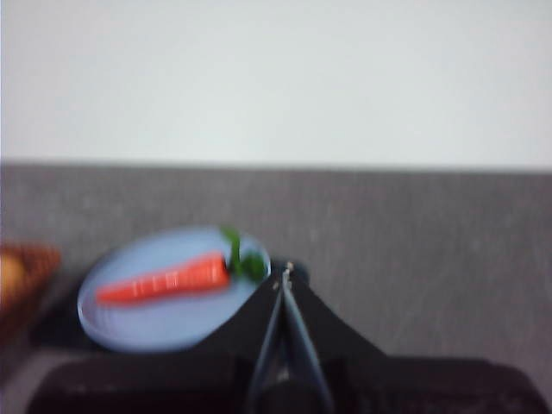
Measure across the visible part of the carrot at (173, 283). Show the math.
Physical size ≈ 13.0 cm
Endpoints: (106, 304), (226, 267)
Size in pixels = √((226 - 106)² + (304 - 267)²) = 126 px
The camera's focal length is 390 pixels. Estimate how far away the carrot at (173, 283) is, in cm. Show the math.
Distance = focal length · physical size / size in pixels = 390 · 13.0 / 126 = 40.2 cm
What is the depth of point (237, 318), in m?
0.09
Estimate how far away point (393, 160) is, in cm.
77.5
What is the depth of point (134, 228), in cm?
60.4
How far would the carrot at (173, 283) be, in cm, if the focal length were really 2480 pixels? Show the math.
Distance = focal length · physical size / size in pixels = 2480 · 13.0 / 126 = 255.9 cm
